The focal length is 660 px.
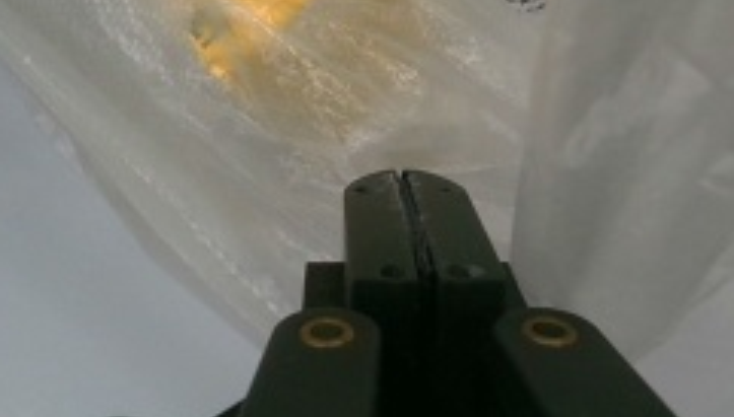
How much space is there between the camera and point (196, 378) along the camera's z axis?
0.220 m

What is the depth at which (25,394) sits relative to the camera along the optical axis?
0.765ft

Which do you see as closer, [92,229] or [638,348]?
[638,348]

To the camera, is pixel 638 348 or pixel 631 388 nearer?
pixel 631 388

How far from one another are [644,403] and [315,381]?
0.032m

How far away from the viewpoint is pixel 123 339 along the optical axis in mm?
228

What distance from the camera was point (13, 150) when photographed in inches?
9.97

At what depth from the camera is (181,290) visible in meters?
0.226

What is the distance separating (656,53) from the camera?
0.668ft

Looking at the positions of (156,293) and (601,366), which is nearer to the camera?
(601,366)

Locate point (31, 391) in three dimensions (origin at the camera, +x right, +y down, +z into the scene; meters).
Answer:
(-0.119, 0.065, 0.233)

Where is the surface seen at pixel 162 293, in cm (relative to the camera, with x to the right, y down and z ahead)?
(-7.0, 2.9, 22.8)

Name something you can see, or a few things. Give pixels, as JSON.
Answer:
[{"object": "film", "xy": [723, 71]}]

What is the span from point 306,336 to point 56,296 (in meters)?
0.195

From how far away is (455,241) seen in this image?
0.089 meters

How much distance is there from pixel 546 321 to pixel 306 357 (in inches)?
1.09

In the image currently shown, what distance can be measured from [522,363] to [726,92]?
0.555 feet

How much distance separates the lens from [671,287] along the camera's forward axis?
19.3cm
